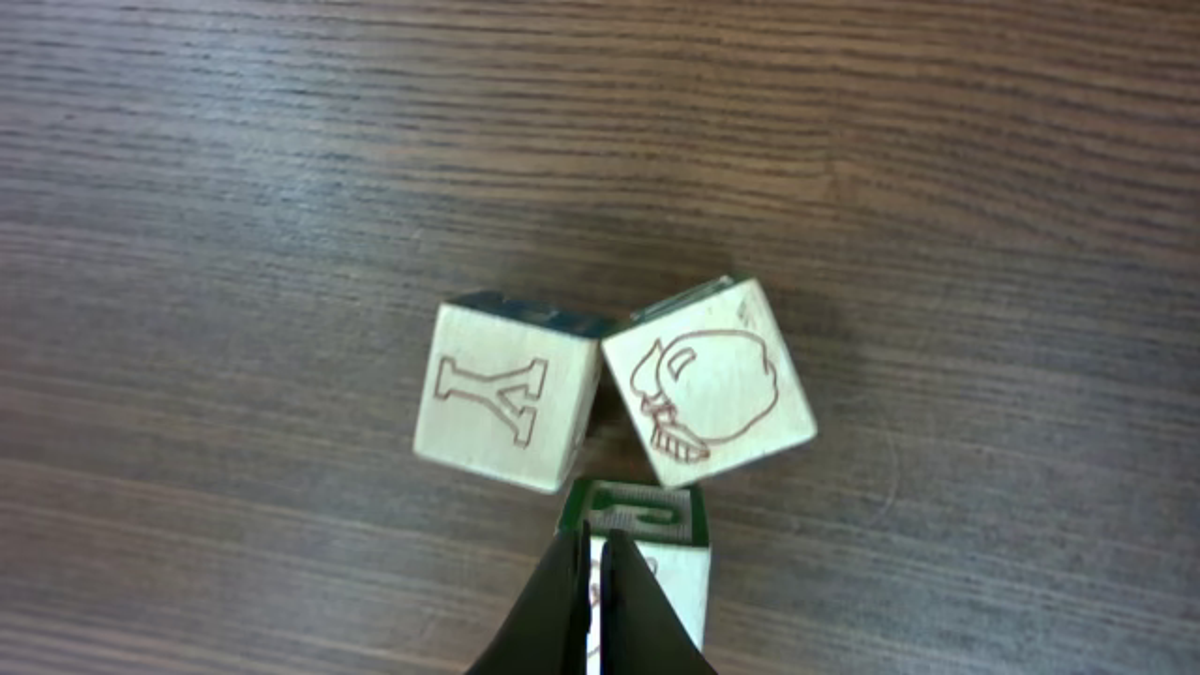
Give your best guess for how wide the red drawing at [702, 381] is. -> About 2.4 cm, judging by the image.
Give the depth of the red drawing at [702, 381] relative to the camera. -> It's about 10.6 cm away.
